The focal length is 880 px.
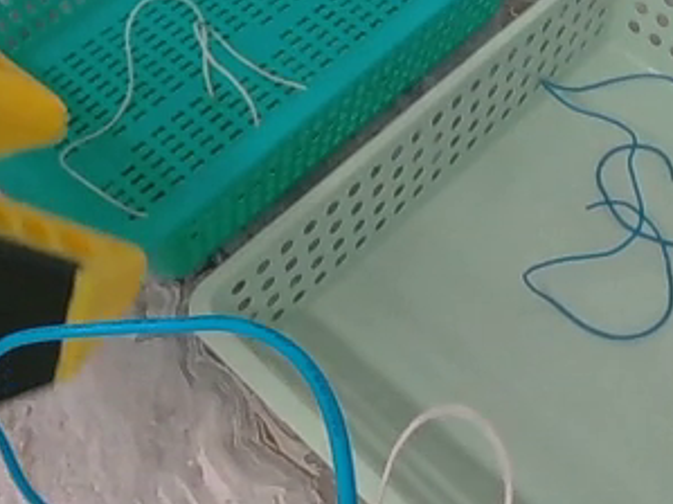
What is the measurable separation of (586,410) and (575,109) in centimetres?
18.7

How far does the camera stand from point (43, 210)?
38.0cm

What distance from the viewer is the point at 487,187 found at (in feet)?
1.620

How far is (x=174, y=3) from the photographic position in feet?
1.899

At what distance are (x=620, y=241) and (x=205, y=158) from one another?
0.237 m

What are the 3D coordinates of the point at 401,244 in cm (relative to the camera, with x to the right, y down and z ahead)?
(3.5, -0.4, 47.8)

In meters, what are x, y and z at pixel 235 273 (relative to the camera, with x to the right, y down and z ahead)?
(-0.044, 0.009, 0.384)

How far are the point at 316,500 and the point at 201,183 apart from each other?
0.517 ft

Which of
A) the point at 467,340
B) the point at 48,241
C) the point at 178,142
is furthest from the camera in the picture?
the point at 178,142

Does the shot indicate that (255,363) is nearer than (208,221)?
Yes

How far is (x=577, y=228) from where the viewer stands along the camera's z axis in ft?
1.571

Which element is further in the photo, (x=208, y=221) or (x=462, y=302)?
(x=462, y=302)

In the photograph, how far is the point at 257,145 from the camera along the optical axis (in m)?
0.389

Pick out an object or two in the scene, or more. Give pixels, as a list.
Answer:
- whitish-cream cable (203, 34)
- single blue cable (642, 228)

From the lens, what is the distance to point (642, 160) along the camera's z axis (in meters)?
0.499

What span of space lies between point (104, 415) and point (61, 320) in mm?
240

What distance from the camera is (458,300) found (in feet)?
1.509

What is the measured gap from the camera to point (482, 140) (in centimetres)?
49.5
